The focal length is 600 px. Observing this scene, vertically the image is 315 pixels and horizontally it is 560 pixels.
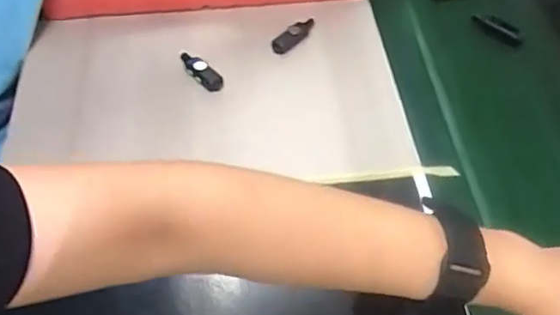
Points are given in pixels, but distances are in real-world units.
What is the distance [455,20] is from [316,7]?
0.528 feet

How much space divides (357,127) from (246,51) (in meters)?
0.153

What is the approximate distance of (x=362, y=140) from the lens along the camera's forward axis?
68.4 centimetres

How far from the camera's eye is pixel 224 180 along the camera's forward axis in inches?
11.98

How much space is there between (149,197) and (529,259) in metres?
0.213

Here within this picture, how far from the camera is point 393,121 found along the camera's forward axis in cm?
67.3

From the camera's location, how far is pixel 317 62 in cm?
64.5

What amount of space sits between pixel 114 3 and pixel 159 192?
440mm

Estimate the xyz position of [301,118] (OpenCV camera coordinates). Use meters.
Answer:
(0.023, -0.042, 0.668)

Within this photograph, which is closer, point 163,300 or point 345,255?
point 345,255

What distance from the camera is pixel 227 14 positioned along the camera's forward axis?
68.5cm

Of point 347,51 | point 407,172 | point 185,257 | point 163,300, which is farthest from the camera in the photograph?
point 347,51

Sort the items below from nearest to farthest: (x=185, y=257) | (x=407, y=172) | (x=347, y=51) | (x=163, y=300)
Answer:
(x=185, y=257) → (x=163, y=300) → (x=407, y=172) → (x=347, y=51)

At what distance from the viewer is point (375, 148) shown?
0.682m

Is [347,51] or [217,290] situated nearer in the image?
[217,290]

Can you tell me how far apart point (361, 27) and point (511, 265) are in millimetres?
377

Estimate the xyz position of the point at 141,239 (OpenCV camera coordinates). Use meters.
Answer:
(-0.067, 0.039, 0.283)

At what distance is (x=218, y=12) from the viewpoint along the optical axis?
0.684m

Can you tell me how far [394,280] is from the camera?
32.4 centimetres

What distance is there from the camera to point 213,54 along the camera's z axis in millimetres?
623

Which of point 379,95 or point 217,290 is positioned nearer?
point 217,290

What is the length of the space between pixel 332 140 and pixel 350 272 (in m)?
0.370

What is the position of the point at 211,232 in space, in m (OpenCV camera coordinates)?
(-0.035, 0.038, 0.299)
